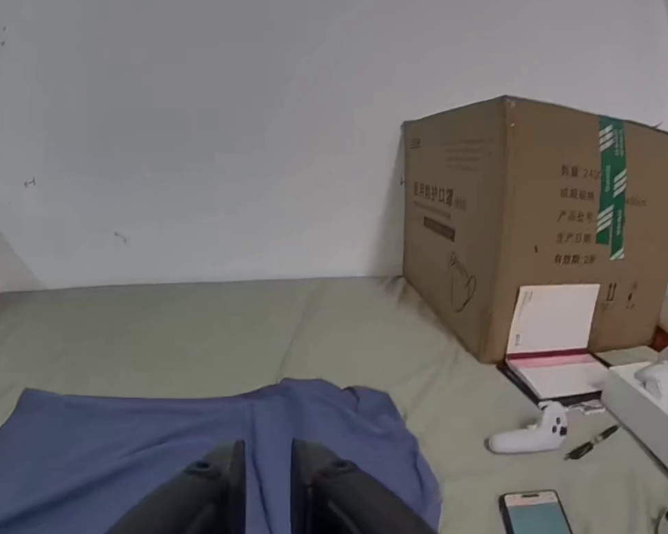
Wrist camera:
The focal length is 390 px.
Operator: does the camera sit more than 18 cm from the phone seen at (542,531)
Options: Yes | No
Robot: Yes
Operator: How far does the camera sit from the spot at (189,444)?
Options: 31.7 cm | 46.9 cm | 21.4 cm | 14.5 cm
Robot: 46.9 cm
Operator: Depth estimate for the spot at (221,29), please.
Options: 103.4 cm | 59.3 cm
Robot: 103.4 cm
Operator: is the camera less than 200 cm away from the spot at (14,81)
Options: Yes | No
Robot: Yes
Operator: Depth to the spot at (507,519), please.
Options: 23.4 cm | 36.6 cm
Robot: 36.6 cm
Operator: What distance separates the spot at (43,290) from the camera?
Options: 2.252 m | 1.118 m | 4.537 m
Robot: 1.118 m
